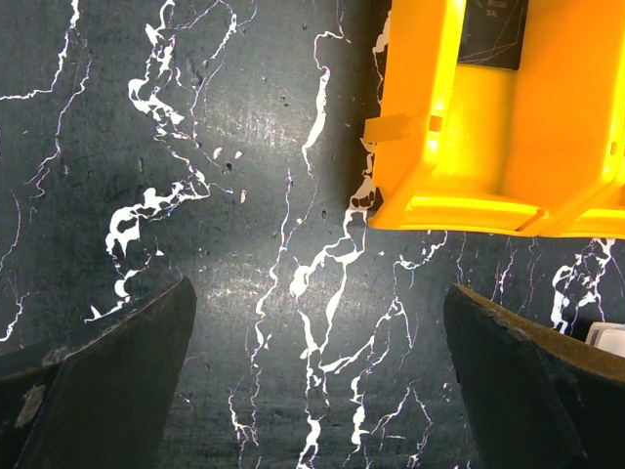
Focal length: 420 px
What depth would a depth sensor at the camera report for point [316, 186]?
around 26.0 cm
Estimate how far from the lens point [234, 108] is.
around 23.9 cm
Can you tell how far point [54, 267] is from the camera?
around 22.5 cm
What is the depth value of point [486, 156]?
around 28.8 cm
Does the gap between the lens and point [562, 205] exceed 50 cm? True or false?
false
